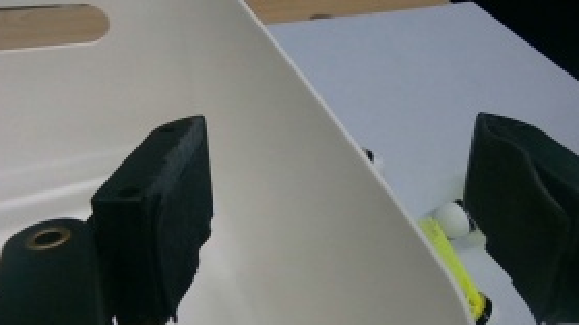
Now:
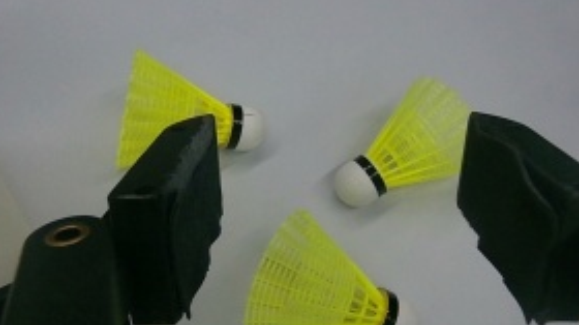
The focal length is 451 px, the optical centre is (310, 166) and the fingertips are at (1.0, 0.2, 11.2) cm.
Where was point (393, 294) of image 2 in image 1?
[488, 298]
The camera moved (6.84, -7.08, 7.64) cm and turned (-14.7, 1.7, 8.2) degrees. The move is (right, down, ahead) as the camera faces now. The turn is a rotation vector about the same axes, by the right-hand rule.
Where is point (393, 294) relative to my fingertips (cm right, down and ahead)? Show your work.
Match in image 1: (488, 298)
Lens distortion: small
Corrected for the turn = (488, 298) rotated by (14.7, -1.7, -8.2) degrees = (475, 154)
Parallax in y = 154 − 294 = -140 px
Pixels from centre = 154 − 166 = -12 px
Depth = (focal length × move down − pixels from centre × move ahead) / parallax = (451 × (-7.08) − (-12) × 7.64) / (-140) = (-3193.08 − (-91.68)) / (-140) = -3101.4 / (-140) = 22.2 cm
Right of the camera = (x − centre x) × depth / focal length = (393 − 310) × 22.2 / 451 = 4.1 cm
Down from the camera = (y − centre y) × depth / focal length = (294 − 166) × 22.2 / 451 = 6.3 cm
Offset = (right, down, depth) − fingertips = (4.1, 6.3, 22.2) − (1.0, 0.2, 11.2) = (3.1, 6.1, 11.0) cm
Between the fingers? no
